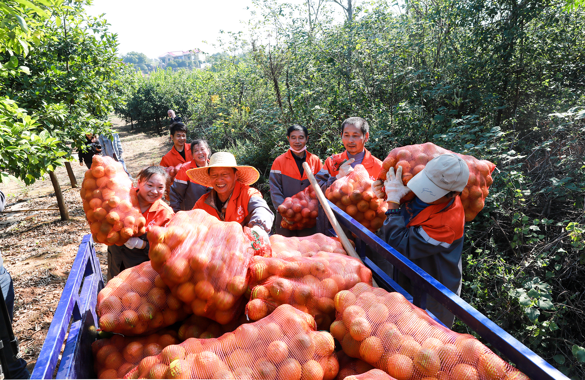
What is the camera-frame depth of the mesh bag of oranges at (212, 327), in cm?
170.4
